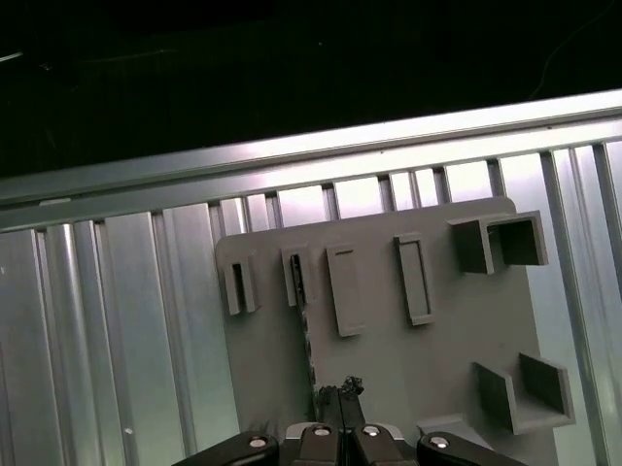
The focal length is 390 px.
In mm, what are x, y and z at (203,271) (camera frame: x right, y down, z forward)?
(-72, 22, 260)

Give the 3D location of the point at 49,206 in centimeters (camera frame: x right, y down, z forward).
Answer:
(-17.7, -2.2, 25.8)

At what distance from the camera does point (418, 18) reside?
1029 mm

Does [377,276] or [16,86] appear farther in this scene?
[16,86]

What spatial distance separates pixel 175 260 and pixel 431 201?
0.180m

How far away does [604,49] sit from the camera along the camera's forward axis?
3.471ft

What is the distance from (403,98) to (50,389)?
0.952 meters

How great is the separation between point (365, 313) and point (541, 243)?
11.5 cm

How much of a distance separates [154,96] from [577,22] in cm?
117.3

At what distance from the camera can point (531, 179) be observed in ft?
0.892

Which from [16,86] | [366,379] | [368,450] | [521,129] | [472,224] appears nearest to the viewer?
[368,450]

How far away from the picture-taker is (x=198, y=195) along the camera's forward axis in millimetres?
263

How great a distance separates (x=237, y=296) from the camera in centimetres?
23.5

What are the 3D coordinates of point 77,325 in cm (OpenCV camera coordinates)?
(-15.6, 5.9, 25.6)

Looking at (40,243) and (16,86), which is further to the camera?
(16,86)

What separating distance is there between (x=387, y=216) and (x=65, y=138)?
951mm

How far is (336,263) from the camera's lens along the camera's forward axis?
0.249m

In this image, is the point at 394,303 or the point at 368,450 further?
the point at 394,303

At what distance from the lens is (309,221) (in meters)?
0.264

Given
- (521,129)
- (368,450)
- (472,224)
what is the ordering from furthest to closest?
1. (521,129)
2. (472,224)
3. (368,450)

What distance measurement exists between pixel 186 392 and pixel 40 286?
12.1 centimetres

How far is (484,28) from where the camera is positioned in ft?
3.408

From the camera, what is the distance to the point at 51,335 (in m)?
0.256
